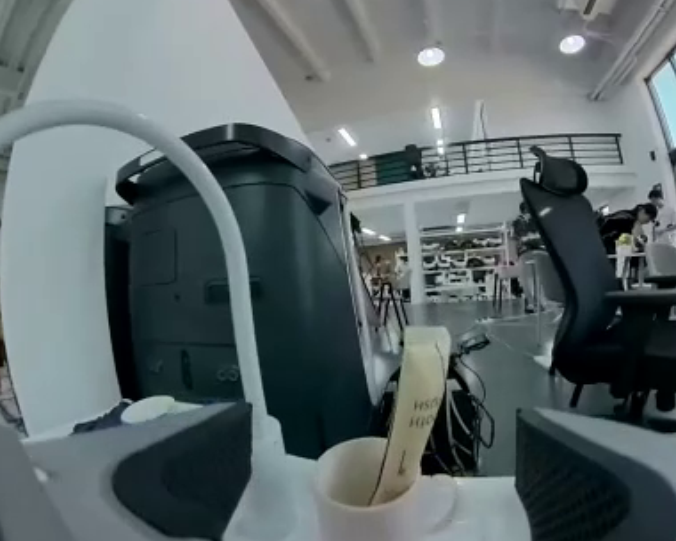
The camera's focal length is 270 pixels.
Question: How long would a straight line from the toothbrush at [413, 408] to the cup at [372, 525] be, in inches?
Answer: Straight line: 3.6 inches.

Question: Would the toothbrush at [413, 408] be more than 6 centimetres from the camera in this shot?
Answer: Yes.

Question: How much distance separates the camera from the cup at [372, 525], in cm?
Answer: 13.8 centimetres from the camera.

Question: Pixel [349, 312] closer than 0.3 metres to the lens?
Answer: No.

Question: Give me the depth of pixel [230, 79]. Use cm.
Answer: The camera is 202.9 centimetres from pixel [230, 79].

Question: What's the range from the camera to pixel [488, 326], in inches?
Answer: Around 121.7 inches.

